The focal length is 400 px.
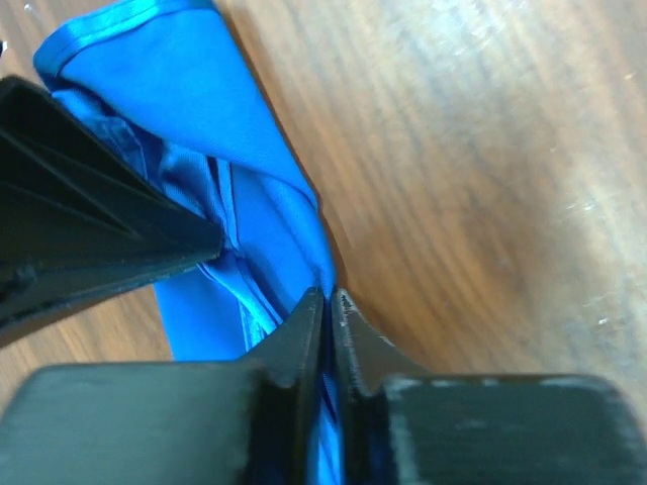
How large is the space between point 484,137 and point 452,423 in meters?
0.11

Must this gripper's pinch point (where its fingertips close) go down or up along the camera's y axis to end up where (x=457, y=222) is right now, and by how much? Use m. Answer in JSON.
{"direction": "up", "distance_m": 0.027}

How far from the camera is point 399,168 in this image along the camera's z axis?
13.6 centimetres

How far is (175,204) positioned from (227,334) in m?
0.06

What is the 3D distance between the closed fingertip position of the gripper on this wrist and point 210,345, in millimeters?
56

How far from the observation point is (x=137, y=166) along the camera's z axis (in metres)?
0.15

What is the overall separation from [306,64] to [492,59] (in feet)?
0.20

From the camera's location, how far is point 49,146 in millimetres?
120

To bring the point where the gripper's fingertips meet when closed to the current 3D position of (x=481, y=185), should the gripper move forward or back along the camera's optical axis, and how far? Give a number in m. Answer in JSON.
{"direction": "back", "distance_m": 0.022}

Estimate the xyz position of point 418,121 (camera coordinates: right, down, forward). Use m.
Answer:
(0.028, -0.042, 0.131)

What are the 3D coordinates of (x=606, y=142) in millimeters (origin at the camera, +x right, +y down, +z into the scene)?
(79, -30, 113)

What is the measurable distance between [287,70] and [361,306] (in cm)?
9.1

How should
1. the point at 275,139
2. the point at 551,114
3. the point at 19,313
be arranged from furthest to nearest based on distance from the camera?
the point at 275,139 > the point at 551,114 > the point at 19,313

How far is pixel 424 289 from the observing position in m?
0.14

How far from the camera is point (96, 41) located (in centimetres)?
14.1

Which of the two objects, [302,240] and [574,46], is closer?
[574,46]

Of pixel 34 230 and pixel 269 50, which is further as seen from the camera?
pixel 269 50

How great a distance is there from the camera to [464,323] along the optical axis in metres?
0.14

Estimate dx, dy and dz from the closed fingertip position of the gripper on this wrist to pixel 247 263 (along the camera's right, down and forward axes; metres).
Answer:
(-0.031, -0.012, 0.006)

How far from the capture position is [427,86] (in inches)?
5.02

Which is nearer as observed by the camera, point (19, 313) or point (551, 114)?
point (19, 313)

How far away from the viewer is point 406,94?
130mm

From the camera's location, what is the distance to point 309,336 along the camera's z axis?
3.82 inches

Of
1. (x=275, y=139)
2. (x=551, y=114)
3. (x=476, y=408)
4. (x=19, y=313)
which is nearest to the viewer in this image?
(x=476, y=408)

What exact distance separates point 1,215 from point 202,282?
74 mm

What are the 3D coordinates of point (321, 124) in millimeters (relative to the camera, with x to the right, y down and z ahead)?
(-3, -45, 143)

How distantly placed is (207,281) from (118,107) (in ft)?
0.23
